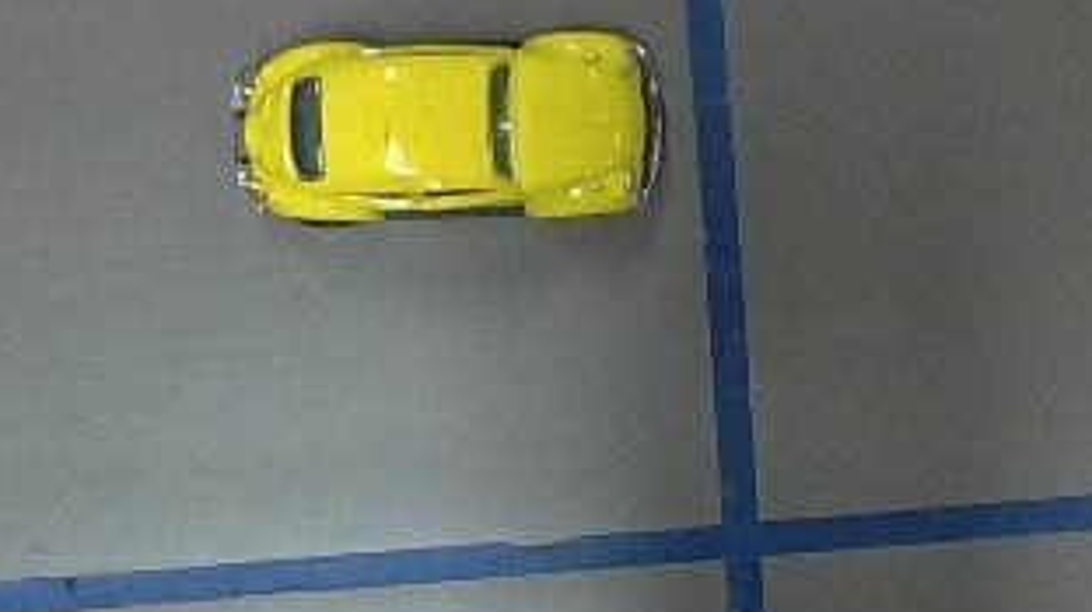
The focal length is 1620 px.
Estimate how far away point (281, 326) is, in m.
0.456
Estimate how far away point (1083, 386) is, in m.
0.450
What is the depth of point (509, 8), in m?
0.444
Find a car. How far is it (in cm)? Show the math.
Pixel: (540, 127)
Endpoints: (240, 134), (660, 121)
Size in pixels = √((660 − 240)² + (134 − 121)²) = 420 px
Actual size ≈ 11.1 cm
Distance from the camera = focal length × actual size / size in pixels = 1620 × 11.1 / 420 = 42.8 cm
